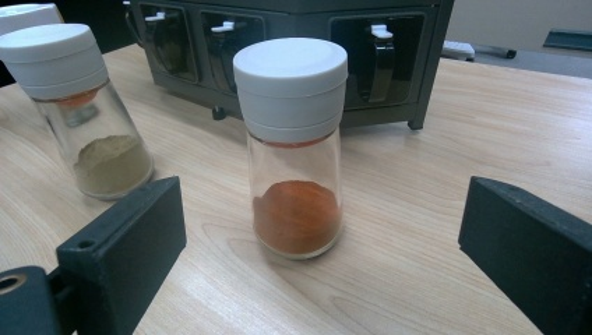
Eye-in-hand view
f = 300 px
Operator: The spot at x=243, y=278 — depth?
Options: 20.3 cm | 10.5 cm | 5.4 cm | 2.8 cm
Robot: 20.3 cm
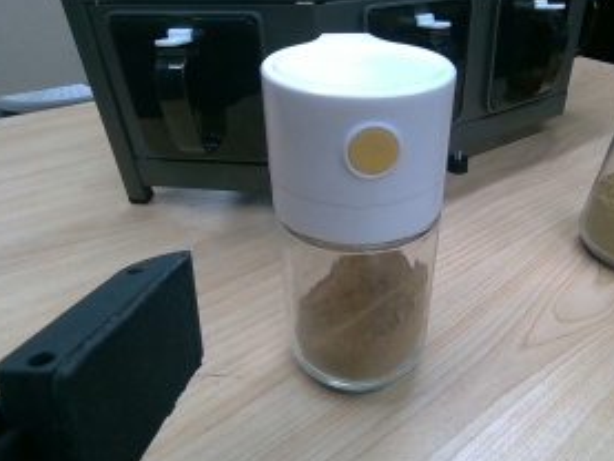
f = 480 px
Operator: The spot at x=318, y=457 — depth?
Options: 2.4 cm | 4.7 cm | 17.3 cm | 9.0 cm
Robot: 17.3 cm
